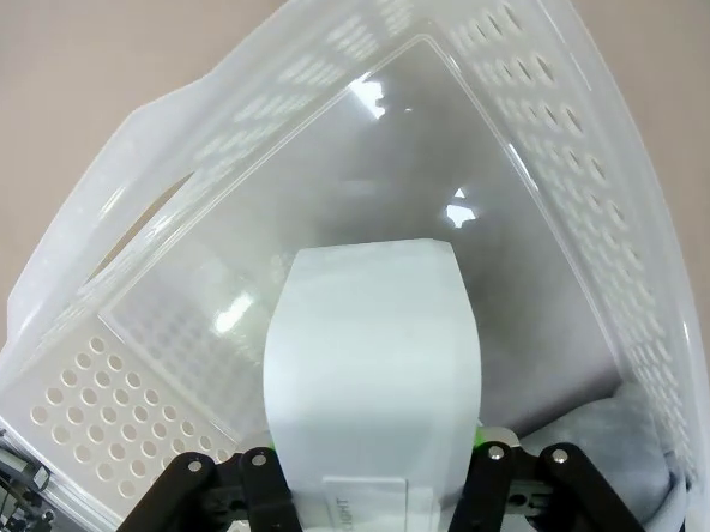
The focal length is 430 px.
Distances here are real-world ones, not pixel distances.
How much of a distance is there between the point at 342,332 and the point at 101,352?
147mm

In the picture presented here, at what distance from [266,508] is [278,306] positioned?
45 mm

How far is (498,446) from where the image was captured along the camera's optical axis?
98 mm

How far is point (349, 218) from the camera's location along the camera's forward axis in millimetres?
158

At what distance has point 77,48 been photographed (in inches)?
5.28

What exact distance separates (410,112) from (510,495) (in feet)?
0.396

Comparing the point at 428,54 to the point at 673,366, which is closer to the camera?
the point at 673,366

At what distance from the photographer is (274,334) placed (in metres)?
0.089

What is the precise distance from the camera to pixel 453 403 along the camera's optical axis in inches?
3.31

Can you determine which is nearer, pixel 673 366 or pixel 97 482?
pixel 673 366

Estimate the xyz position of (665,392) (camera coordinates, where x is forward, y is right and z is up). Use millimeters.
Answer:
(120, 109, -44)

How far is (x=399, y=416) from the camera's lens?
0.085 meters

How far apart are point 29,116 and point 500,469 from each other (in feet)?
0.727

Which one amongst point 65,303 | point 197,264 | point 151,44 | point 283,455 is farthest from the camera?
point 197,264

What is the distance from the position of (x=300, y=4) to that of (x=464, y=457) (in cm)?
9.6

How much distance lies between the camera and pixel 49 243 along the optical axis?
86 millimetres

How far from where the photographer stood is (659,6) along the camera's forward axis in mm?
111

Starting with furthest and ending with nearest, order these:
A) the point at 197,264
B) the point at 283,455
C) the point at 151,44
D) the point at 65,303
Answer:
the point at 197,264 > the point at 151,44 > the point at 65,303 > the point at 283,455

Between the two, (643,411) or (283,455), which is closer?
(283,455)

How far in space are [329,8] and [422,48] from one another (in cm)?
7.5

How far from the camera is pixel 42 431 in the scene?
0.131m

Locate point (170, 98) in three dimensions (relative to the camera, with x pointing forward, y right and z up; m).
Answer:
(0.071, -0.034, 0.031)

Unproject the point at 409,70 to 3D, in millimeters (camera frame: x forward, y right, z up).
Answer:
(133, 18, 65)
